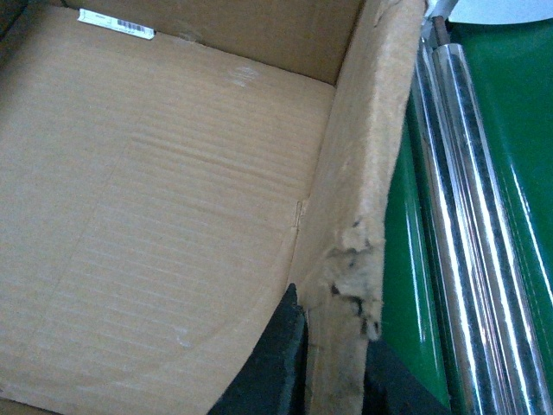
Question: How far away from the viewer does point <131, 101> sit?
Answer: around 28.5 cm

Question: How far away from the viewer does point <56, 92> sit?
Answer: around 28.0 cm

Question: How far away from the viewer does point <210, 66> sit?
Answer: around 30.5 cm

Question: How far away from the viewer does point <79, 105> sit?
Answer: around 27.8 cm

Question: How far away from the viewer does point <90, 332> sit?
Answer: around 21.9 cm

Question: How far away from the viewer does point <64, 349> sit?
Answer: around 21.3 cm

